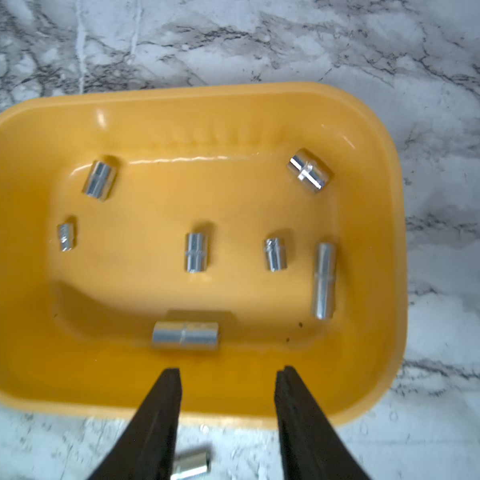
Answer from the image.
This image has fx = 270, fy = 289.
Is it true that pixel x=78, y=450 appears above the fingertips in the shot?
No
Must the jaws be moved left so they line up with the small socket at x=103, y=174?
Yes
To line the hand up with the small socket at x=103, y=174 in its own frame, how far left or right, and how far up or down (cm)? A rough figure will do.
left 9 and up 4
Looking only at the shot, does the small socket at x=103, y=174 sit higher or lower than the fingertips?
Higher
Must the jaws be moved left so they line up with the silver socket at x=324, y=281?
No
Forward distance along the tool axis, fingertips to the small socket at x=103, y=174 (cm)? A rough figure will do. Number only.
13
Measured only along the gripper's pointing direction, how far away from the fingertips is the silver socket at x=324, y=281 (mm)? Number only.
87
